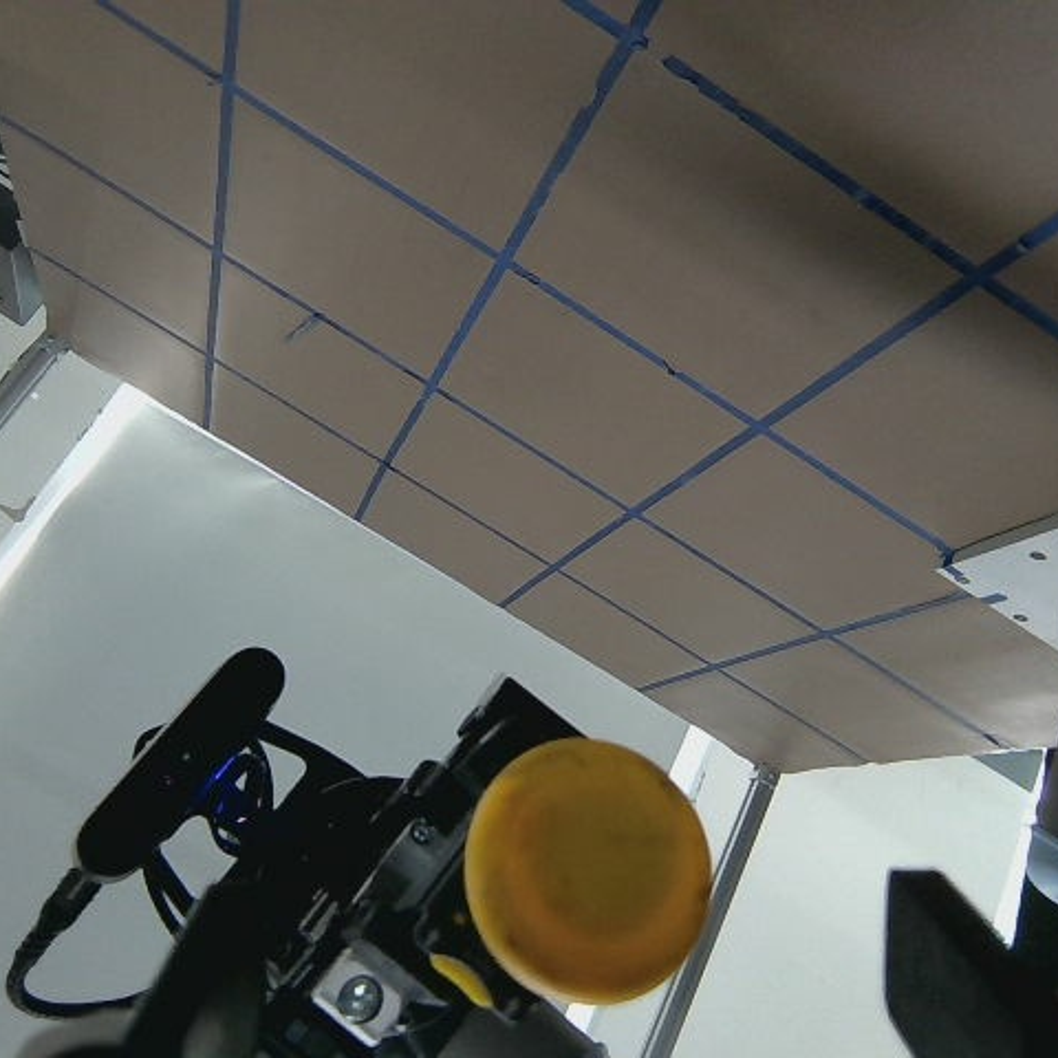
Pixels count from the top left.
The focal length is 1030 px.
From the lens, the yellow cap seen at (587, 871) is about 0.162 m away.
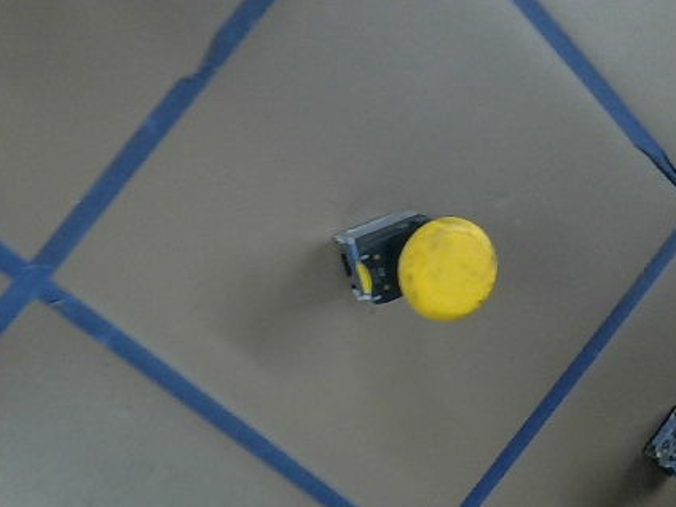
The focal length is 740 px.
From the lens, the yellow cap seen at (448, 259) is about 0.276 m away.
